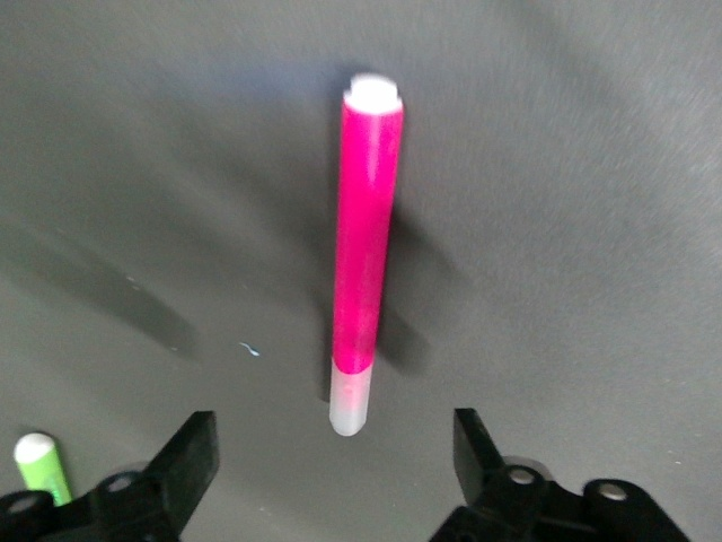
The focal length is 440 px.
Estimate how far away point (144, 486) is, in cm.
10.7
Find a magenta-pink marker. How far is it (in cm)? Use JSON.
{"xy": [367, 248], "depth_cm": 12.8}
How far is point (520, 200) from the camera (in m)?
0.127
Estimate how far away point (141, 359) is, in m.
0.183
